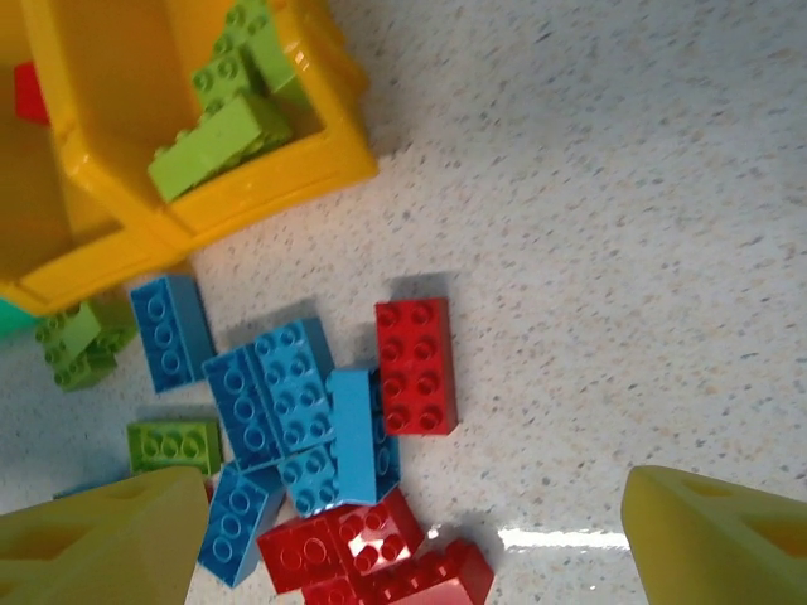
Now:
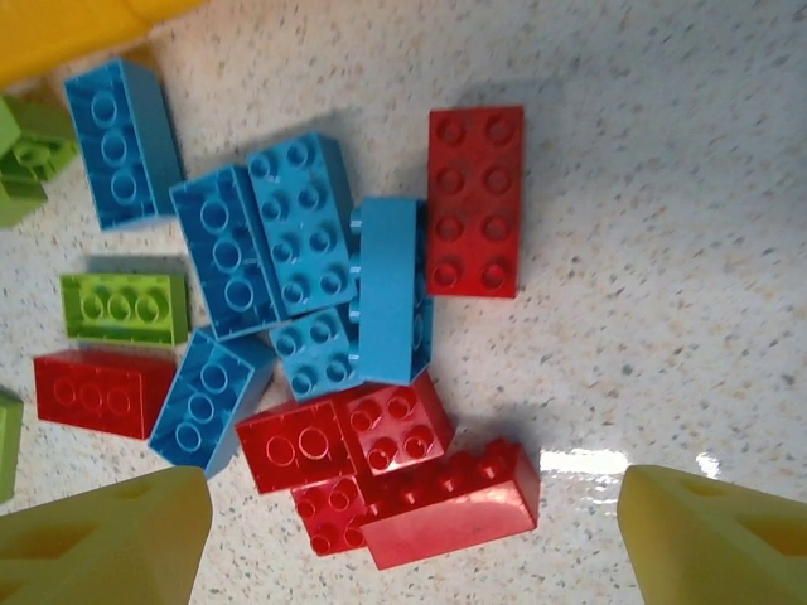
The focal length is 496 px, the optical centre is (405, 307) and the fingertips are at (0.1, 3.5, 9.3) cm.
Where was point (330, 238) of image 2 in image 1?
[315, 395]
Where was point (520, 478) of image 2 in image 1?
[465, 575]
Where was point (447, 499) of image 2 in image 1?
[412, 594]
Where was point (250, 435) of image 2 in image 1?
[267, 546]
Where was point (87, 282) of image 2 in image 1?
[146, 430]
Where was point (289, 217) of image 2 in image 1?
[285, 381]
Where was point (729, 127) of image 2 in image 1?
[588, 299]
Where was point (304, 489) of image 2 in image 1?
[310, 589]
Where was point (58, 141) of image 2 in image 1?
[125, 328]
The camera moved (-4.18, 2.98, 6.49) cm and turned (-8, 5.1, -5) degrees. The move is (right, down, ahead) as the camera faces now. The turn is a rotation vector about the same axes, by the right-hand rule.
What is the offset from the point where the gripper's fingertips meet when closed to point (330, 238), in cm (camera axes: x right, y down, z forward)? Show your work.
Same point in image 1: (315, 395)
Lens distortion: small
Without the rotation = (315, 395) rotated by (8, -5.1, 5) degrees = (266, 316)
Parallax in y = 316 - 238 = 78 px
Pixels from centre = 316 - 307 = 9 px
Depth = (focal length * move down - pixels from centre * move ahead) / parallax = (496 * 2.98 - 9 * 6.49) / 78 = (1478.08 - 58.41) / 78 = 1419.67 / 78 = 18.2 cm
Right of the camera = (x - centre x) * depth / focal length = (330 - 405) * 18.2 / 496 = -2.8 cm
Down from the camera = (y - centre y) * depth / focal length = (238 - 307) * 18.2 / 496 = -2.5 cm
From the fingertips = (right, down, depth) - fingertips = (-2.8, -2.5, 18.2) - (0.1, 3.5, 9.3) = (-2.9, -6.0, 8.9) cm
Between the fingers? no
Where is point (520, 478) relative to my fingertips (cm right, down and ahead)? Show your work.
Same point in image 1: (465, 575)
Lens distortion: small
Without the rotation = (465, 575) rotated by (8, -5.1, 5) degrees = (399, 492)
Parallax in x = 399 - 520 = -121 px
Pixels from centre = 399 - 405 = -6 px
Depth = (focal length * move right - pixels from centre * move ahead) / parallax = (496 * (-4.18) - (-6) * 6.49) / (-121) = (-2073.28 - (-38.94)) / (-121) = -2034.34 / (-121) = 16.8 cm
Right of the camera = (x - centre x) * depth / focal length = (520 - 405) * 16.8 / 496 = 3.9 cm
Down from the camera = (y - centre y) * depth / focal length = (478 - 307) * 16.8 / 496 = 5.8 cm
From the fingertips = (right, down, depth) - fingertips = (3.9, 5.8, 16.8) - (0.1, 3.5, 9.3) = (3.8, 2.3, 7.5) cm
Between the fingers? no
